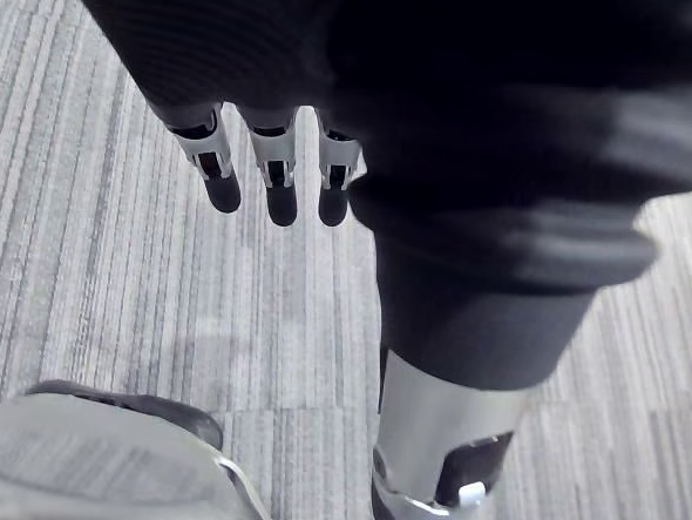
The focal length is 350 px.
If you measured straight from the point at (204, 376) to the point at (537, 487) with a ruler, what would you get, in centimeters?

about 54.4 cm

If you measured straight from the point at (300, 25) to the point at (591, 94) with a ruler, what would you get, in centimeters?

about 4.1 cm

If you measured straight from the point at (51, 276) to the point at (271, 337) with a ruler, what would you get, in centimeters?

about 21.9 cm

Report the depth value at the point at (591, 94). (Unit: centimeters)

about 4.4 cm

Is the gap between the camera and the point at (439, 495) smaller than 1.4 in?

no

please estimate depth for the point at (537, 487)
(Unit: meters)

about 0.555 m

